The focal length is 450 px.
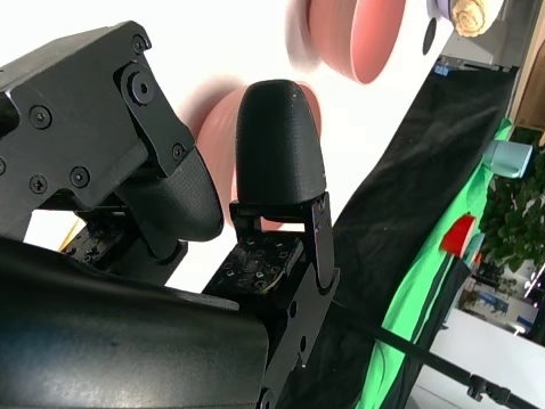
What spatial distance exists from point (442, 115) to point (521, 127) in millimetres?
928

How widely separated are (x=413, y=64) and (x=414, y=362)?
81.3 centimetres

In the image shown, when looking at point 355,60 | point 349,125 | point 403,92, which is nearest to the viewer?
point 355,60

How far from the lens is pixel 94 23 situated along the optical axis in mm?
233

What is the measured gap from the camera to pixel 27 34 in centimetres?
20.7

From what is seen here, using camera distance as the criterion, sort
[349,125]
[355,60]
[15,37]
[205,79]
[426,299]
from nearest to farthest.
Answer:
[15,37] → [205,79] → [355,60] → [349,125] → [426,299]

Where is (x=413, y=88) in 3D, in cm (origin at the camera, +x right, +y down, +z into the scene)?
(21.3, -17.6, 68.3)

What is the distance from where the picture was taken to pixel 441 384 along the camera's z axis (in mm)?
1641

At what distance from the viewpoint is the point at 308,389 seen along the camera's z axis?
769 mm

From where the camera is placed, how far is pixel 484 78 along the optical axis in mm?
940

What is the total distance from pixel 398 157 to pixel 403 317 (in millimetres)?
313

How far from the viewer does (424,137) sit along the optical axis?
0.907 metres

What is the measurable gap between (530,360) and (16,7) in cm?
184.5

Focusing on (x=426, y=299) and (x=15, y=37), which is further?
(x=426, y=299)

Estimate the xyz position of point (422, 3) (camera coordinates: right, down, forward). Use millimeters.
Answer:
(197, -263, 593)

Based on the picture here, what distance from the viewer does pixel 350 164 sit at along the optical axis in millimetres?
611

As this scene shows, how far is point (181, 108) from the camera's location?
0.308 metres

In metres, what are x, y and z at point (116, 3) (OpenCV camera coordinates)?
(-0.082, -0.106, 0.241)

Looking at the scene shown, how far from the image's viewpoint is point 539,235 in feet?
8.766

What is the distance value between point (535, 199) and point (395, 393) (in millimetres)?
2061

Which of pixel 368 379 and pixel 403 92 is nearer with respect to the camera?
pixel 403 92

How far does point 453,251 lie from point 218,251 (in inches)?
24.70

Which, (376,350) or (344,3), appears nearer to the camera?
(344,3)
